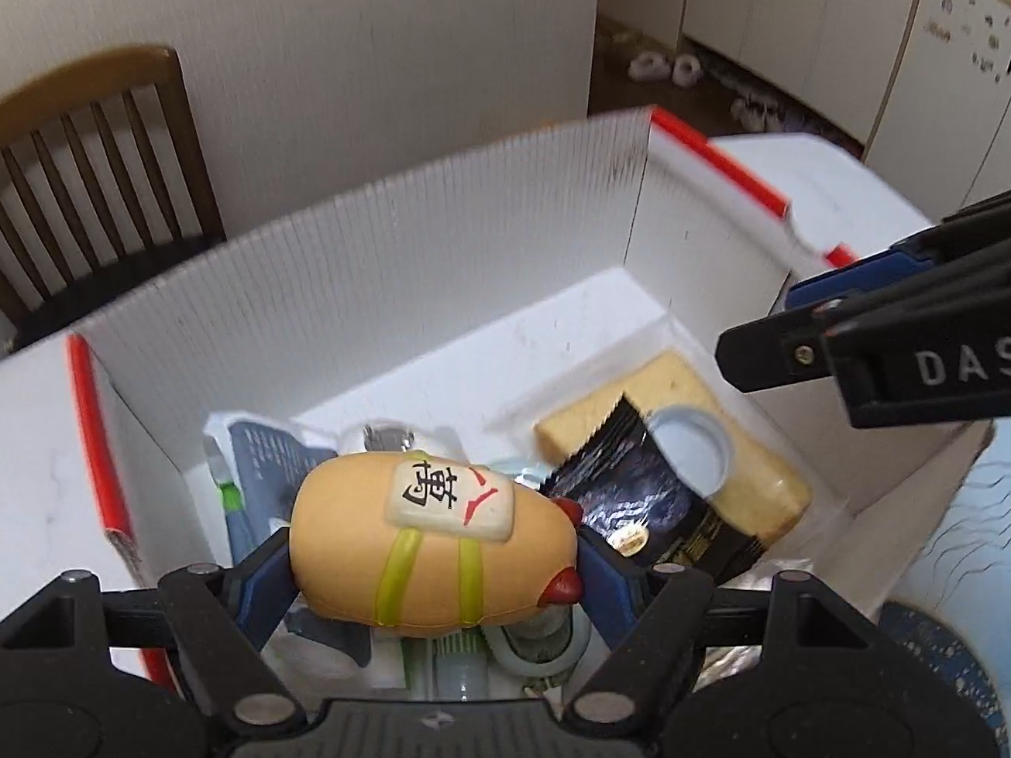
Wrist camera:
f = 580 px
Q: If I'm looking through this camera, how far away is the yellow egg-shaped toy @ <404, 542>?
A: About 12.4 cm
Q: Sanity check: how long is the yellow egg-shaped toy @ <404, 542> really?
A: About 6.7 cm
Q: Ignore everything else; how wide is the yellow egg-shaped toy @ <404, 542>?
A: About 4.3 cm
